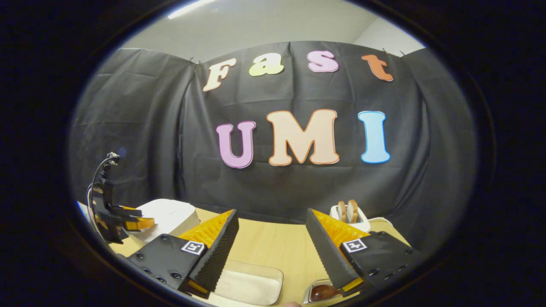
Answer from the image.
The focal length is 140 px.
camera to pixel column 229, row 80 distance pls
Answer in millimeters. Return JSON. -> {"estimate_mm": 796}
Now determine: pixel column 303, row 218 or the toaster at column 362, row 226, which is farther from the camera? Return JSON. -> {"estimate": "pixel column 303, row 218"}
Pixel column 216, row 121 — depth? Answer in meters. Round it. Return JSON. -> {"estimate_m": 0.81}
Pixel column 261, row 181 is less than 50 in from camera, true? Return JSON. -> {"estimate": true}
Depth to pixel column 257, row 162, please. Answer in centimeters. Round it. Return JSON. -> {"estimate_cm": 76}
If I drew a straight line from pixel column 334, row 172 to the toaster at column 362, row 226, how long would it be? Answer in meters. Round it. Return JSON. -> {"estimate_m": 0.37}
